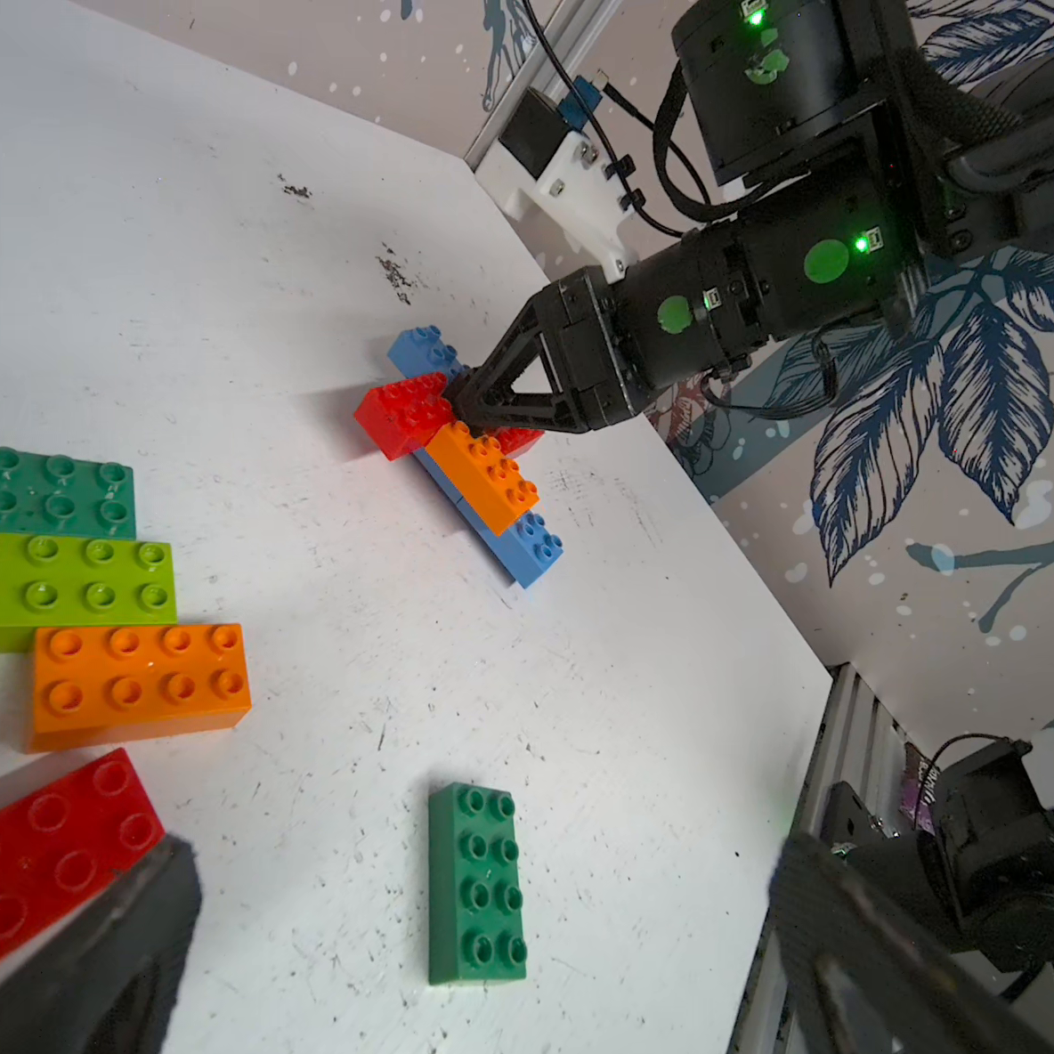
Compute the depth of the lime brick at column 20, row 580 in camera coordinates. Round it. ~19cm
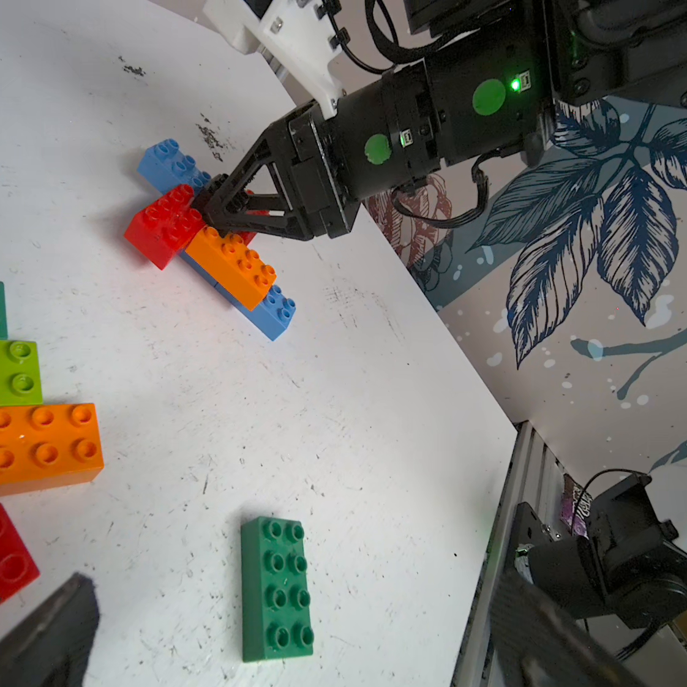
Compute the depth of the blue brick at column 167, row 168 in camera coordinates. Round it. ~31cm
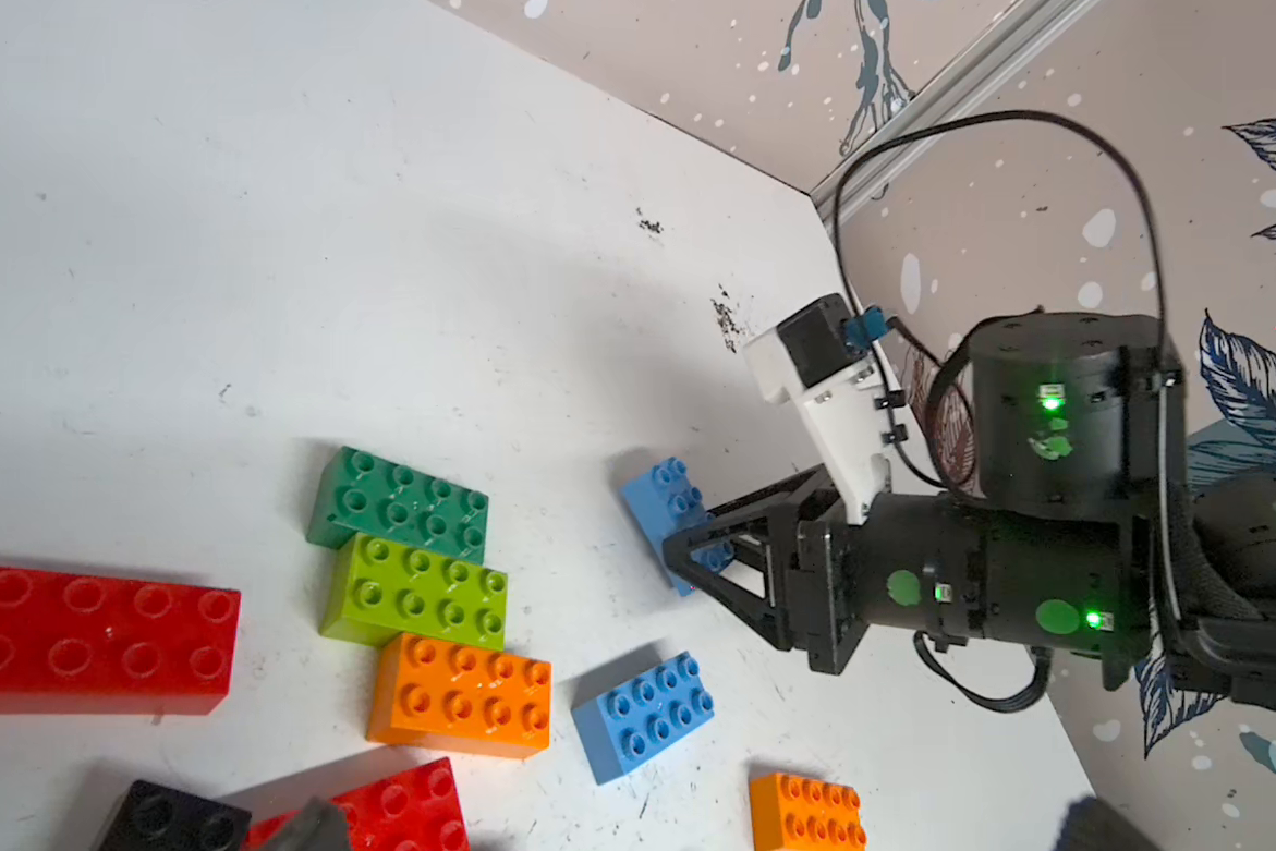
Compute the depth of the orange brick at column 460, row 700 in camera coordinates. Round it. ~27cm
